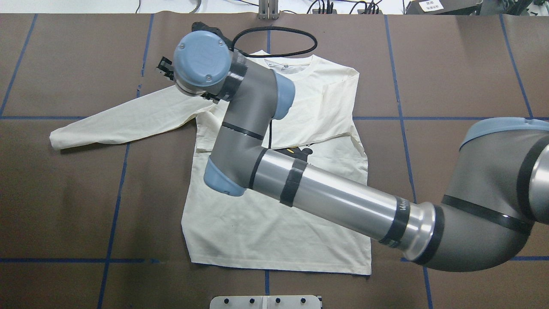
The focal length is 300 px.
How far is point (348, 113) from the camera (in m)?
0.89
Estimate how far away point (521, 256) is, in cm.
76.6
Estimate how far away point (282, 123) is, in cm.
89.0
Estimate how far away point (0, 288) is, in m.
0.72
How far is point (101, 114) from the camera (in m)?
0.90
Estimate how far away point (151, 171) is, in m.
0.83
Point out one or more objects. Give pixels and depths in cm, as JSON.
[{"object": "aluminium frame post", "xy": [268, 9], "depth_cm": 99.0}]
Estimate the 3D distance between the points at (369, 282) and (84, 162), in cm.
83.3
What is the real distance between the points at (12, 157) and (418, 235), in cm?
104.2
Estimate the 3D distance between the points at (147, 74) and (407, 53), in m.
0.84
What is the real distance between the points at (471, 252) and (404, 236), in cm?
8.4
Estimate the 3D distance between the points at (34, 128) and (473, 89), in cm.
133.0
